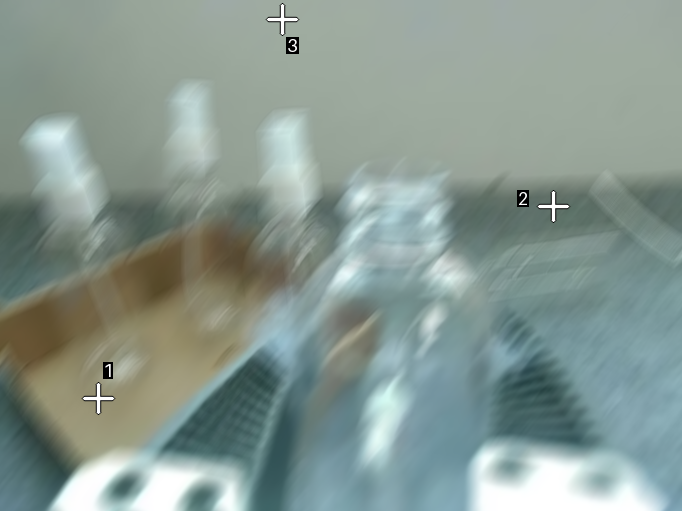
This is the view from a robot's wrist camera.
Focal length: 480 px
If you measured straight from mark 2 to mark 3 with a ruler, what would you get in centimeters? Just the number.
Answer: 30.4
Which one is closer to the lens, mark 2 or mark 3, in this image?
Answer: mark 3
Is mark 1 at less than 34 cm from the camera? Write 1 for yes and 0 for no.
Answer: 1
